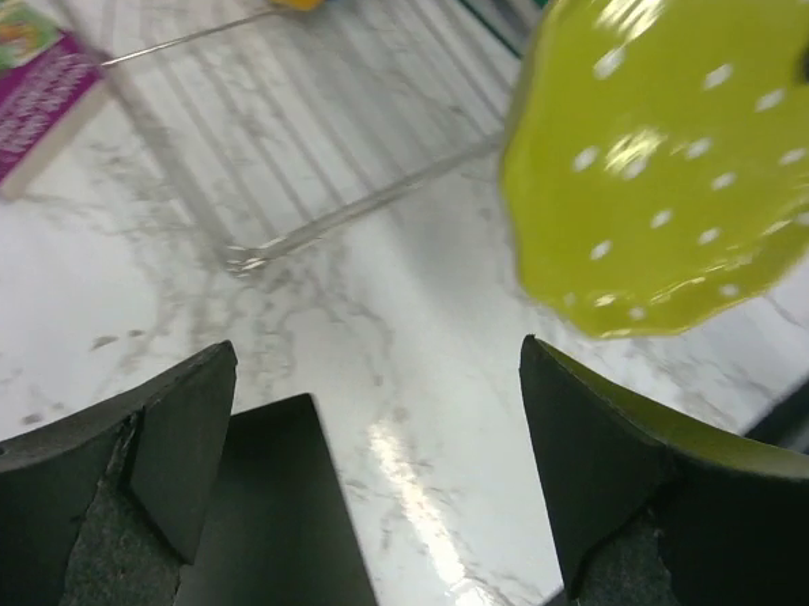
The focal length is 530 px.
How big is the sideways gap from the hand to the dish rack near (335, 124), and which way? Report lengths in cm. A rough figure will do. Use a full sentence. The horizontal offset in the image from the tool tip to the dish rack near (335, 124) is 4 cm to the left.
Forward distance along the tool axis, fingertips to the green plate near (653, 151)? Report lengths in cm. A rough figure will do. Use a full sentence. Counting only the direction the gripper points, the green plate near (653, 151) is ahead of the jaw tips by 10 cm.
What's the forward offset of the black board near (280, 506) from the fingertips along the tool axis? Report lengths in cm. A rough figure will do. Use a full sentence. Moving straight along its axis, the tool tip reaches the level of the black board near (280, 506) after 3 cm.
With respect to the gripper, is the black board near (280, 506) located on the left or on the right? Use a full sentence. The side of the gripper that the black board near (280, 506) is on is the left.
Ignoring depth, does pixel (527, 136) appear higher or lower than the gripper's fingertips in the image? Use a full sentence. Pixel (527, 136) is higher in the image.
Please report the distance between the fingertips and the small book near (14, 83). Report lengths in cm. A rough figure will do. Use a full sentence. The separation between the fingertips and the small book near (14, 83) measures 38 cm.
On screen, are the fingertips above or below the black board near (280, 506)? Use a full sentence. The fingertips appear above the black board near (280, 506) in the frame.
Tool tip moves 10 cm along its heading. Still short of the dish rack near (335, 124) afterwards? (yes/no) yes
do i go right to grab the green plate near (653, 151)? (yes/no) yes
